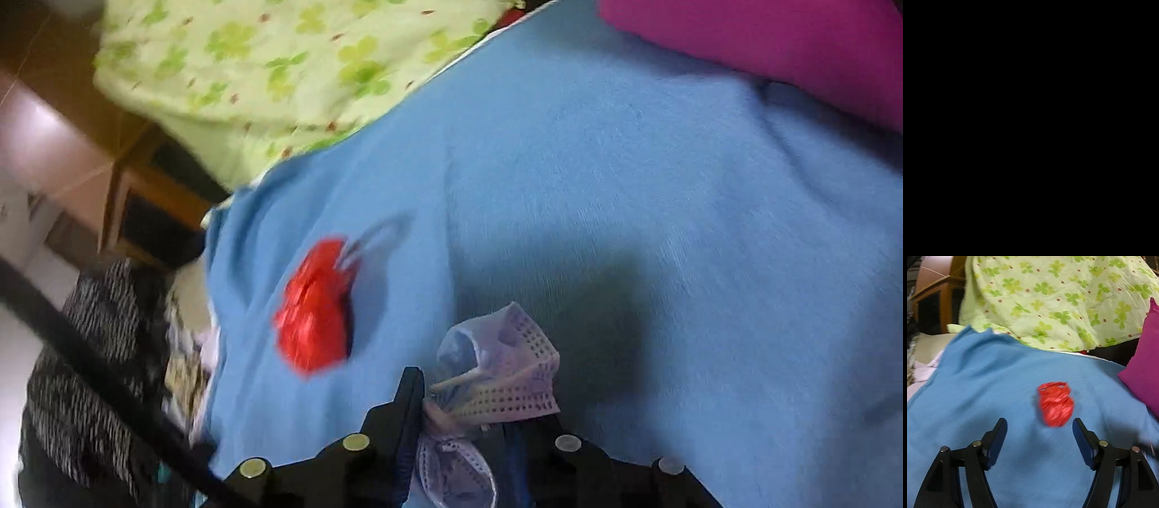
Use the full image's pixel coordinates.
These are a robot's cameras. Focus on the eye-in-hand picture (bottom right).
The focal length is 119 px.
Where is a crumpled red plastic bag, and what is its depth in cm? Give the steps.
Location: (1055, 404)
Opposite edges: (1039, 408), (1073, 400)
Apparent size = √((1073 − 1039)² + (408 − 400)²) = 35 px
Physical size ≈ 6.2 cm
Distance from the camera = focal length × physical size / apparent size = 119 × 6.2 / 35 = 21.1 cm
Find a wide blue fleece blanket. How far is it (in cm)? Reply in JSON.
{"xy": [992, 395], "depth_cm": 25.3}
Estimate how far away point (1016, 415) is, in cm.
22.2
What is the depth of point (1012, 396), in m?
0.260
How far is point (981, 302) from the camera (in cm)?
54.1
